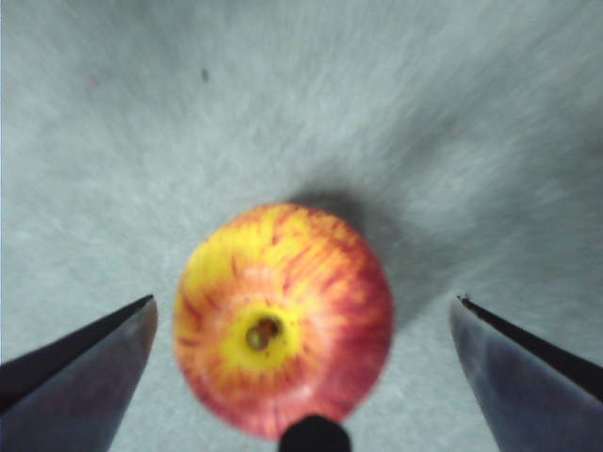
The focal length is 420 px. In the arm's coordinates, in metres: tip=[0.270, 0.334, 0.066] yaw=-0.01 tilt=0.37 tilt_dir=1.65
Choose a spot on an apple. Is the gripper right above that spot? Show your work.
Apple: at (284, 310)
Going straight down, the gripper lands at: (308, 306)
Gap right in the image ~ -0.008 m
Gap up in the image ~ 0.001 m
Image right, in the arm's axes = (cos(yaw), sin(yaw)) = (cos(-0.01), sin(-0.01)) = (1.000, -0.010)
Image up, in the arm's axes = (-sin(yaw), cos(yaw)) = (0.010, 1.000)
Move = gap right * image right + gap up * image up = -0.008 * (1.000, -0.010) + 0.001 * (0.010, 1.000) = (-0.008, 0.001) m
Goal = tip + move = (0.270, 0.334) + (-0.008, 0.001) = (0.262, 0.335) m
Length of the move = sqrt((-0.008)**2 + 0.001**2) = 0.008 m
Lined up (within 0.02 m)? 0.008 < 0.02, so yes
